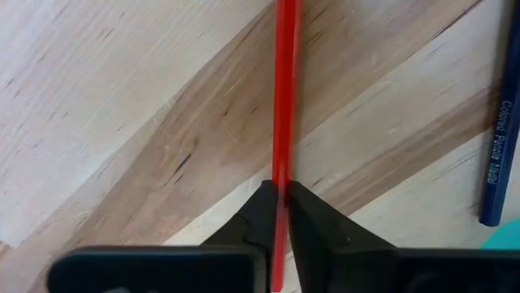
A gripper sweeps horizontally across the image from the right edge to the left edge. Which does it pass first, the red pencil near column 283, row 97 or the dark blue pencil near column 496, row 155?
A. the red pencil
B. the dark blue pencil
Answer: B
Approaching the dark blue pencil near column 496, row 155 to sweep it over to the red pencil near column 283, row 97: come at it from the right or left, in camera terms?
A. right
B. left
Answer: A
